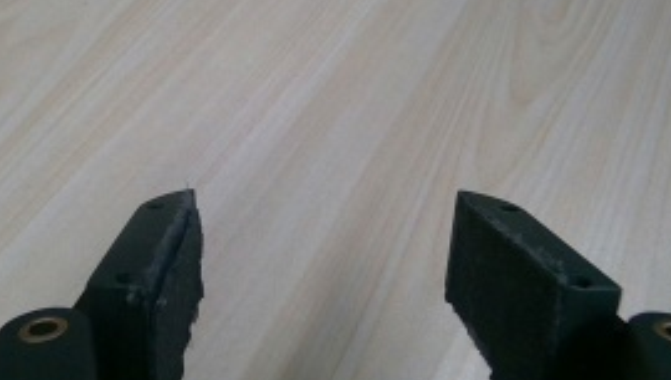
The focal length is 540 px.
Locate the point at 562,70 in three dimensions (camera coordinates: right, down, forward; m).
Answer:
(0.089, -0.047, 0.225)

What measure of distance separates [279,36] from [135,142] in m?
0.074

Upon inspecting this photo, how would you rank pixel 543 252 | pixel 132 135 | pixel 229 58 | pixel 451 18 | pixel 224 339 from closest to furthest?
1. pixel 543 252
2. pixel 224 339
3. pixel 132 135
4. pixel 229 58
5. pixel 451 18

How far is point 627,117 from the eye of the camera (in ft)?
0.711

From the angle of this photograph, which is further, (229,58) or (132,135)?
(229,58)

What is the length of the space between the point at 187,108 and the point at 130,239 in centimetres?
11.8

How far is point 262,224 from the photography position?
0.564ft

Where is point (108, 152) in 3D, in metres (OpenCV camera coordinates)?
(-0.078, -0.013, 0.178)

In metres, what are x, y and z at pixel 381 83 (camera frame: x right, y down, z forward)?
(0.017, -0.041, 0.210)

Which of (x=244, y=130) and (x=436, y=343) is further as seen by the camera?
(x=244, y=130)

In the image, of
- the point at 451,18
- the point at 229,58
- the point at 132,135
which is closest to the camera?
the point at 132,135

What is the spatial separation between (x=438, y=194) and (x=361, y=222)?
0.096 feet

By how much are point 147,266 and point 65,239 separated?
0.102 metres

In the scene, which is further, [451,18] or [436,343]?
[451,18]

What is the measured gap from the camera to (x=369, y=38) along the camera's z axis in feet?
0.727

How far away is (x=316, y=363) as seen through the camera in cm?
15.2

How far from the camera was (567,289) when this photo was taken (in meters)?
0.073

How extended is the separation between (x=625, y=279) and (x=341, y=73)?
4.69 inches

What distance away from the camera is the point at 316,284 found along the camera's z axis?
16.4cm

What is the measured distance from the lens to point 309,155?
0.188m

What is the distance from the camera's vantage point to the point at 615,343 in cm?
7.5

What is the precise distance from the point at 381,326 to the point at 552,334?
89mm

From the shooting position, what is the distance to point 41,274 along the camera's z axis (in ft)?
0.502
